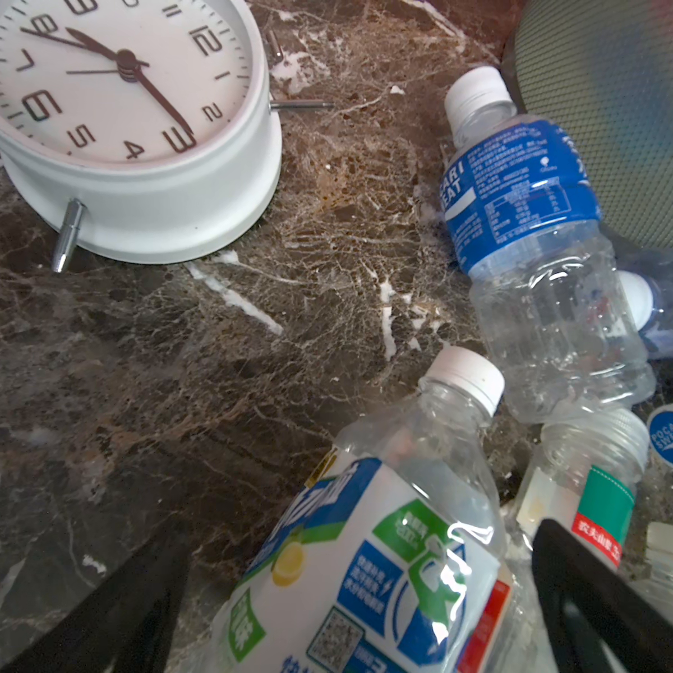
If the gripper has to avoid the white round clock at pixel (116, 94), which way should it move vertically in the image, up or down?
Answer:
down
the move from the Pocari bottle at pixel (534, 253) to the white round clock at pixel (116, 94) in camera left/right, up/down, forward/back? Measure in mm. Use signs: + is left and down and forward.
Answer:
162, -52, -17
